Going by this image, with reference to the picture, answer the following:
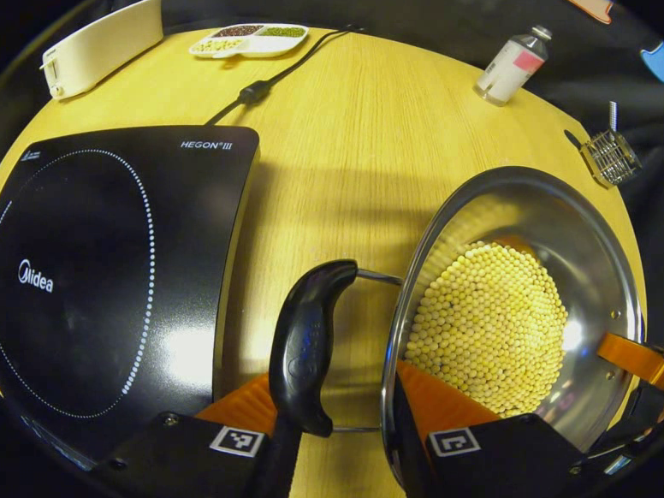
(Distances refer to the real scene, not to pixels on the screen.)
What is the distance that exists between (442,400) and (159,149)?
214 mm

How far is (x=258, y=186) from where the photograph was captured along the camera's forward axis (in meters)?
0.193

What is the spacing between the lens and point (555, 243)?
6.98 inches

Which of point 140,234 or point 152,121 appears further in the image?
point 152,121

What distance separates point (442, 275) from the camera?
0.181m

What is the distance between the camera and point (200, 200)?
0.432 ft

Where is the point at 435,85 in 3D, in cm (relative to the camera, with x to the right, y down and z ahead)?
(14.5, -27.1, 31.0)

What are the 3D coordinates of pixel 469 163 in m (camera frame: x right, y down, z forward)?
(0.144, -0.103, 0.251)

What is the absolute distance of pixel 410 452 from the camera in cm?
5.9

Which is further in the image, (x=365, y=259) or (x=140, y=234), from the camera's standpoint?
(x=365, y=259)

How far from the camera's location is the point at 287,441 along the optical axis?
70 mm

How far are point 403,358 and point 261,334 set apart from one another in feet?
0.294

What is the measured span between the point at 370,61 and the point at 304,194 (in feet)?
1.016

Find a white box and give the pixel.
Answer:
[100, 44]

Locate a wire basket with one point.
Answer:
(609, 156)

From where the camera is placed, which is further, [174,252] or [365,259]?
[365,259]

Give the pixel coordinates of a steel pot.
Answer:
(596, 246)

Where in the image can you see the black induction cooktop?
[91,271]

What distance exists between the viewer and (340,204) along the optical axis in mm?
199

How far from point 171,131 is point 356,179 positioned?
146 millimetres

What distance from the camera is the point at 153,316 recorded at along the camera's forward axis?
11.0cm

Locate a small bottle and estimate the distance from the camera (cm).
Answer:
(509,66), 23.6 cm
